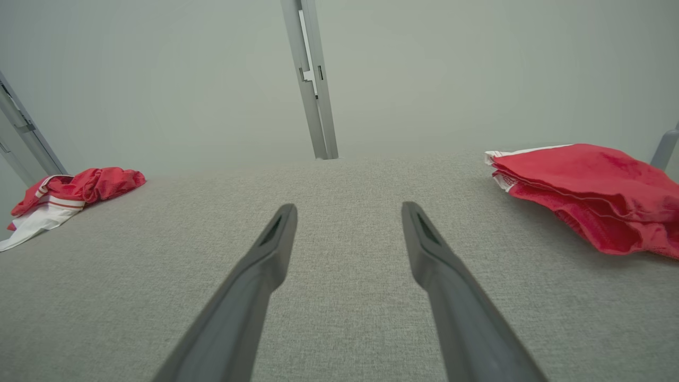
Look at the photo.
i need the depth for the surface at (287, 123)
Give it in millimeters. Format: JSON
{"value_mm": 784}
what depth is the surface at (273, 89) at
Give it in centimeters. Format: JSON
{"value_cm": 73.7}
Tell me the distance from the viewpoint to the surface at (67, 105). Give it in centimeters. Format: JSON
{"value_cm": 82.5}
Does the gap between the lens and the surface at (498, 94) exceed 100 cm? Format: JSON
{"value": false}
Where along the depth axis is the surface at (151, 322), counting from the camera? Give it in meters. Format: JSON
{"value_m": 0.226}
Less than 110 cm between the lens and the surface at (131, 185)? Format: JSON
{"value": true}
